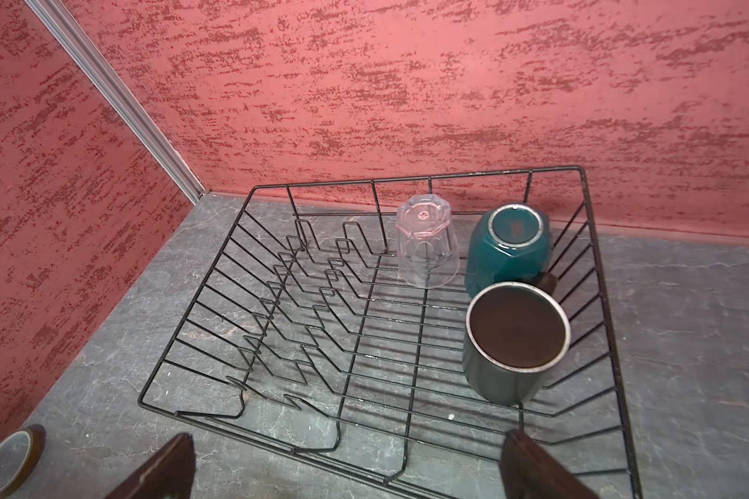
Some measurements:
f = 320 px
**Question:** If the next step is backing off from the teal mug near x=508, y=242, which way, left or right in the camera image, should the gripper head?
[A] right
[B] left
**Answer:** B

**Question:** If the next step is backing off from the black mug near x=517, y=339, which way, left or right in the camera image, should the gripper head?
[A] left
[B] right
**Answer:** A

